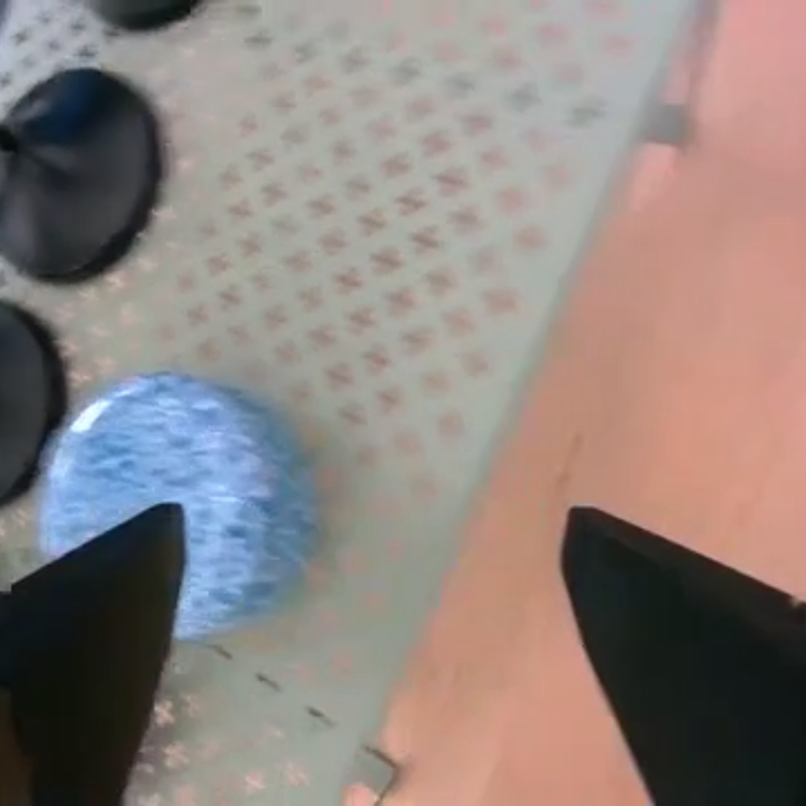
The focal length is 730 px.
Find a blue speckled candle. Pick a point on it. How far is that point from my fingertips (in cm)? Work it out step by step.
Where the fingertips would meet: pixel (371, 537), depth ~ 11.0 cm
Blue speckled candle: pixel (175, 439), depth ~ 16.2 cm
Forward = object depth - fingertip depth = 16.2 - 11.0 = 5.2 cm
Right of the fingertips ~ -3.9 cm
Down from the fingertips ~ -1.2 cm
Distance = sqrt(forward**2 + right**2 + down**2) = sqrt(5.2**2 + (-3.9)**2 + (-1.2)**2) = 6.6 cm
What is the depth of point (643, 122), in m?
0.17
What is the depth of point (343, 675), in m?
0.18
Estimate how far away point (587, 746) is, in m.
0.28
